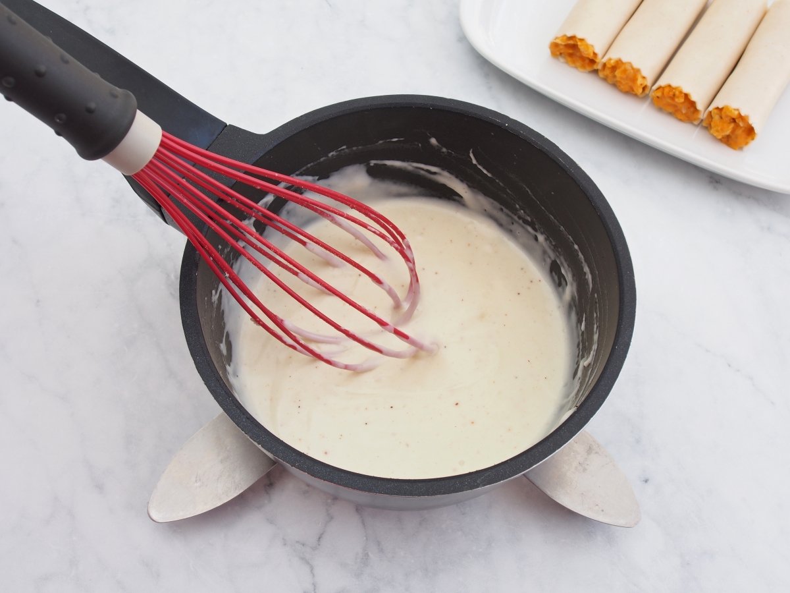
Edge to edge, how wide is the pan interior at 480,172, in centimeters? 15.6 cm
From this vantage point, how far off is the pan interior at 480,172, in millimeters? 494 mm
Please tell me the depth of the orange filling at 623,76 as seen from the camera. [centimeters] 53.9 cm
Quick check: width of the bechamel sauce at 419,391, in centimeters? 13.3 cm
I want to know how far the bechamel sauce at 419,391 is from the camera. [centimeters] 46.2 cm
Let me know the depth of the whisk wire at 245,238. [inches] 16.9 in
